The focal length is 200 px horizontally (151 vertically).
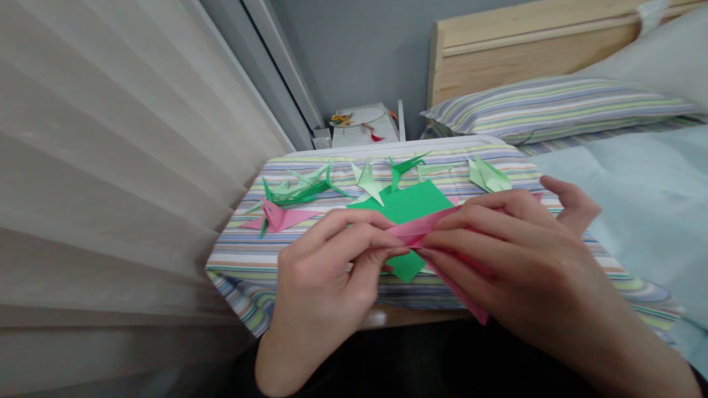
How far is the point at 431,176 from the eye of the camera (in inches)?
13.57

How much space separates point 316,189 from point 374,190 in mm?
96

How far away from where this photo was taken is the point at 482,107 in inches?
24.11

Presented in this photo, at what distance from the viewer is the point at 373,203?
1.028ft

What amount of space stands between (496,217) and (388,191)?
21.7 centimetres

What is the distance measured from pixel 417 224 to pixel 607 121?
0.902 meters

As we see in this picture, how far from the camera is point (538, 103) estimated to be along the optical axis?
0.586m

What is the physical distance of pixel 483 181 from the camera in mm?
293

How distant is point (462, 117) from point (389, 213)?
1.987 feet

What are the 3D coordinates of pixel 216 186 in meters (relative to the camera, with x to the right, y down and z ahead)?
(-0.229, -0.028, 0.359)

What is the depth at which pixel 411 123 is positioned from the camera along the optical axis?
44.46 inches

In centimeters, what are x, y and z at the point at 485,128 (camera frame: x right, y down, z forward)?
(37.9, -27.0, 56.5)

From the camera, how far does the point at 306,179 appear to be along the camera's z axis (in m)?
0.354

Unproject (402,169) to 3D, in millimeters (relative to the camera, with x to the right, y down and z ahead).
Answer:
(83, -67, 343)

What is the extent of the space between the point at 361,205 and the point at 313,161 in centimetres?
19.1

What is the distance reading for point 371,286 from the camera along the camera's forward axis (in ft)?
0.427

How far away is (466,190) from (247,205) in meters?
0.365

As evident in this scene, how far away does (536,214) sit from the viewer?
0.113 m
